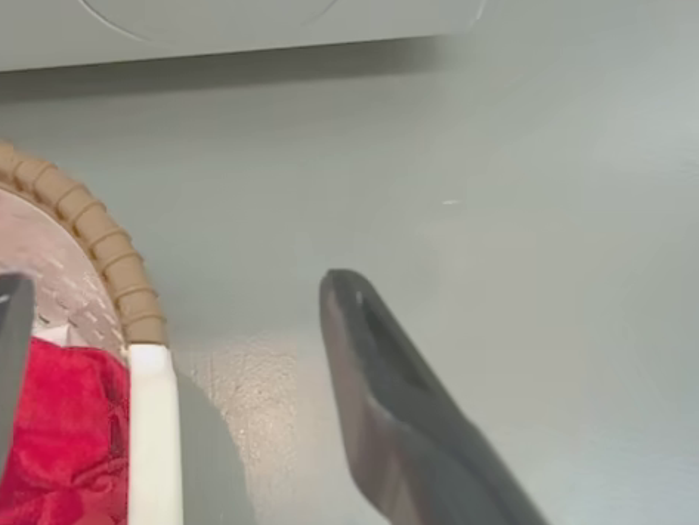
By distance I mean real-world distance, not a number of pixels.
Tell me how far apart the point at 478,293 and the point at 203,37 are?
0.493ft

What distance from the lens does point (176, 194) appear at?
1.054 feet

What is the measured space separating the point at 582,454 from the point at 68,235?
0.670ft

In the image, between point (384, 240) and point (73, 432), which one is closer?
point (73, 432)

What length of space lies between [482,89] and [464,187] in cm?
4.9

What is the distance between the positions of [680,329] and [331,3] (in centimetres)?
18.4

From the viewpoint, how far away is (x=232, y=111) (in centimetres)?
33.6

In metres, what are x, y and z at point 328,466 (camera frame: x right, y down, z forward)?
(-0.008, 0.079, 0.285)

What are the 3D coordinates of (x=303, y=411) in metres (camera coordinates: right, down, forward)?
(-0.018, 0.059, 0.290)

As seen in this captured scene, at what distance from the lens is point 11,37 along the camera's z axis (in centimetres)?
23.6

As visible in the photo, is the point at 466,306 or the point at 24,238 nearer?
the point at 24,238

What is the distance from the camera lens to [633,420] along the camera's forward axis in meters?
0.296

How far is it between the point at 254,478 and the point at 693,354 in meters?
0.174

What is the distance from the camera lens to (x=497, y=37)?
35.6 cm

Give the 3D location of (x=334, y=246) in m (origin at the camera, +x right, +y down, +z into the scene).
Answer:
(-0.007, -0.007, 0.319)

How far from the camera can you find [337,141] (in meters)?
0.337

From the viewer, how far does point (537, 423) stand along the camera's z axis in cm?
29.4

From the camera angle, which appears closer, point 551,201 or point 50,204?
point 50,204

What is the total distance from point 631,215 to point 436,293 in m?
0.087

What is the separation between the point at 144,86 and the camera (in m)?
0.337

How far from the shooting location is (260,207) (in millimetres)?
323
